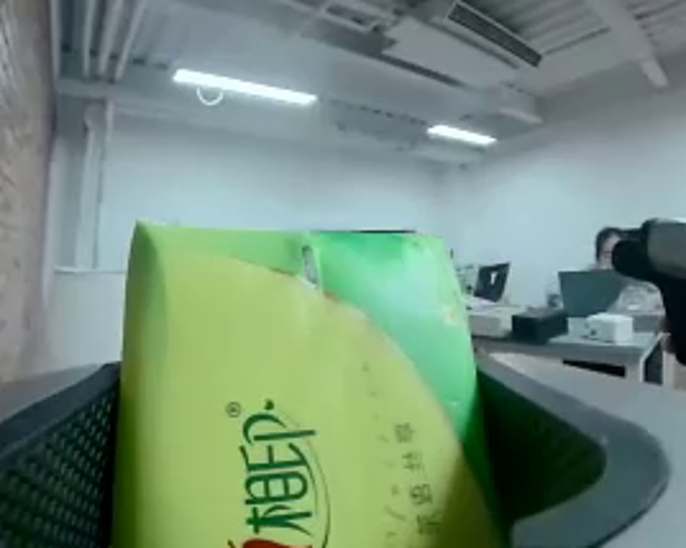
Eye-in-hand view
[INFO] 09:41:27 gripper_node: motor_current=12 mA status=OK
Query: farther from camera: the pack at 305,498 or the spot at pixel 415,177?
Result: spot at pixel 415,177
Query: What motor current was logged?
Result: The logged motor current was 12 mA.
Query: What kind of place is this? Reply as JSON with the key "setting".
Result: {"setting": "office or workroom"}
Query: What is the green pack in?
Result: A dark plastic basket
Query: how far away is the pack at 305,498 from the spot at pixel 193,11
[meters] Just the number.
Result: 2.57
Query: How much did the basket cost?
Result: The photo can't show what the basket cost.
